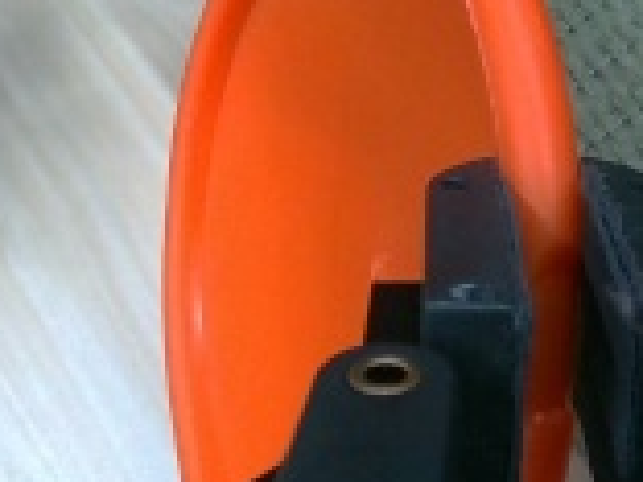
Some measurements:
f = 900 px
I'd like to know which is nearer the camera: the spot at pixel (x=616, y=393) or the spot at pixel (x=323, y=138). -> spot at pixel (x=616, y=393)
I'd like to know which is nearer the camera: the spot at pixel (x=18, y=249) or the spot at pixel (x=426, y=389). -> spot at pixel (x=426, y=389)
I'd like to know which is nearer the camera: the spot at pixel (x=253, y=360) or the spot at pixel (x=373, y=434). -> spot at pixel (x=373, y=434)
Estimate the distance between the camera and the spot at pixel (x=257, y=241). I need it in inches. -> 9.5
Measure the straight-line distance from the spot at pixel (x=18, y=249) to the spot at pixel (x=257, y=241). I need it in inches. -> 8.4
